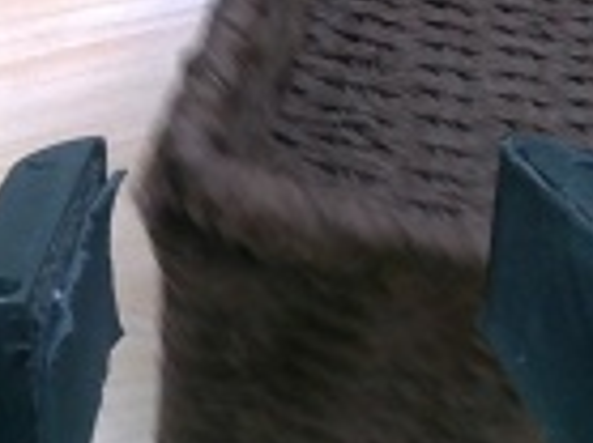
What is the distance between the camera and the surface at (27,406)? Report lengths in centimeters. Looks like 7.3 cm.
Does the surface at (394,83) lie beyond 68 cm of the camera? no
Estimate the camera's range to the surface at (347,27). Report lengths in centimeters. 31.2 cm or so.
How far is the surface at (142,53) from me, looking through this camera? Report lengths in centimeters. The camera is 30.7 cm from the surface at (142,53).
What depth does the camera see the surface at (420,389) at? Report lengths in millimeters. The depth is 172 mm.
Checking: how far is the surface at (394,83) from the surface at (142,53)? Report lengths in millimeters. Approximately 84 mm.
